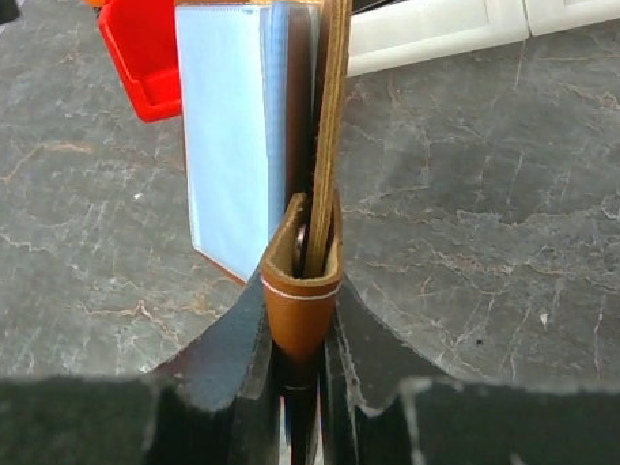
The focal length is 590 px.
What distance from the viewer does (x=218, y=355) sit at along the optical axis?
0.087m

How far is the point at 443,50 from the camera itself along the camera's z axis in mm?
272

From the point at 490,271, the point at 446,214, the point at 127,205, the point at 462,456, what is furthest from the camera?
the point at 127,205

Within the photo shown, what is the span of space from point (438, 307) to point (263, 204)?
16.0 centimetres

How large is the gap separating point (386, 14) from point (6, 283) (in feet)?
1.109

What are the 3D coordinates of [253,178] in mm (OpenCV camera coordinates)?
(-11, -11, 116)

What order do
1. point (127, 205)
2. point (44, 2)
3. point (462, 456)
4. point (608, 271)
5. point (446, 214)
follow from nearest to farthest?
point (462, 456) → point (608, 271) → point (446, 214) → point (127, 205) → point (44, 2)

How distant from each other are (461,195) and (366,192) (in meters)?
0.050

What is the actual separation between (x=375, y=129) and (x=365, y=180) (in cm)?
2.9

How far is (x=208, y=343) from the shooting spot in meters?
0.093

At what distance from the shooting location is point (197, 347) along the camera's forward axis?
0.302ft

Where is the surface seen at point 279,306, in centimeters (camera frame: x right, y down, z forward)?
(-0.5, 1.2, 9.4)

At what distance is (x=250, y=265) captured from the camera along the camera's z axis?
12.7 cm

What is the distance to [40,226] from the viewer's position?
0.441 metres

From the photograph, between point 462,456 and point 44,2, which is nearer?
point 462,456

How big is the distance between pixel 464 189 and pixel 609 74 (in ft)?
0.264

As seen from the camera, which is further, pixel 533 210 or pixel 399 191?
pixel 399 191

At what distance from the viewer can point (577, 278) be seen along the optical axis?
0.763ft

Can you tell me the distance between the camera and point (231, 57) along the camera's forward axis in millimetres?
111

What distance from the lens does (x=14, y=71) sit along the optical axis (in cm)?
56.9

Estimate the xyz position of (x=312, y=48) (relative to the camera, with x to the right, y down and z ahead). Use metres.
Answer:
(0.000, -0.032, 0.101)

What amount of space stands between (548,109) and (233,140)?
0.643 feet
